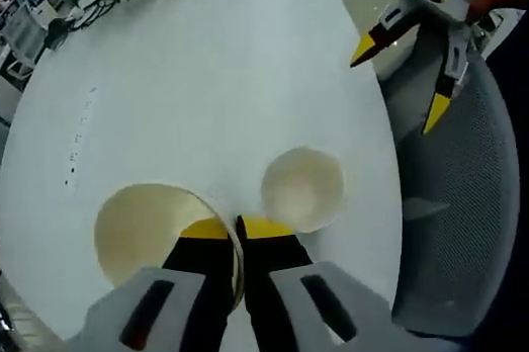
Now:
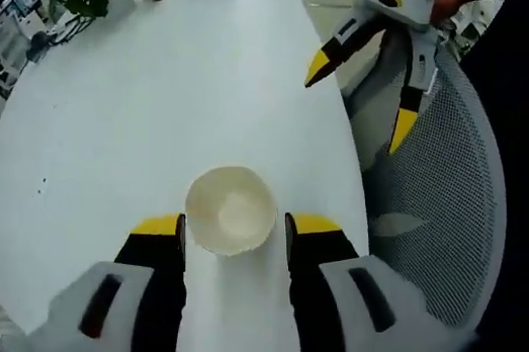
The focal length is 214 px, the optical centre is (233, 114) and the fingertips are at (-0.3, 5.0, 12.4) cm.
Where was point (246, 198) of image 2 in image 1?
[318, 178]
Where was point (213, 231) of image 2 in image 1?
[285, 210]
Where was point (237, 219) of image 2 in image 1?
[307, 199]
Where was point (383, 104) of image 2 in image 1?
[418, 90]
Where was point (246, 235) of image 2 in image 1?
[316, 216]
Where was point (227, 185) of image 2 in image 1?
[302, 166]
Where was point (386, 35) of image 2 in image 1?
[422, 27]
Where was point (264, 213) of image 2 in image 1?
[334, 193]
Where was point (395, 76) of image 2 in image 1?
[430, 64]
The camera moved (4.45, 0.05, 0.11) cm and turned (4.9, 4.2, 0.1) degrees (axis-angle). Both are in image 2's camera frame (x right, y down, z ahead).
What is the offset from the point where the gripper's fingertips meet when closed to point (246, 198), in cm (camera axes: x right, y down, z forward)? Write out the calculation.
In image 1: (318, 178)
Lens distortion: too large to triangulate
Estimated depth ≈ 17.2 cm
Right of the camera ≈ 1.1 cm
Down from the camera ≈ 7.2 cm
Offset = (right, down, depth) - fingertips = (1.1, 7.2, 17.2) - (-0.3, 5.0, 12.4) = (1.4, 2.2, 4.8) cm
Between the fingers? no
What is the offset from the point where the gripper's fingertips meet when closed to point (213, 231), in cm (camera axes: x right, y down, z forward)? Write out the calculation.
In image 1: (285, 210)
Lens distortion: too large to triangulate
Estimated depth ≈ 16.0 cm
Right of the camera ≈ -1.6 cm
Down from the camera ≈ 9.8 cm
Offset = (right, down, depth) - fingertips = (-1.6, 9.8, 16.0) - (-0.3, 5.0, 12.4) = (-1.3, 4.8, 3.6) cm
Between the fingers? no
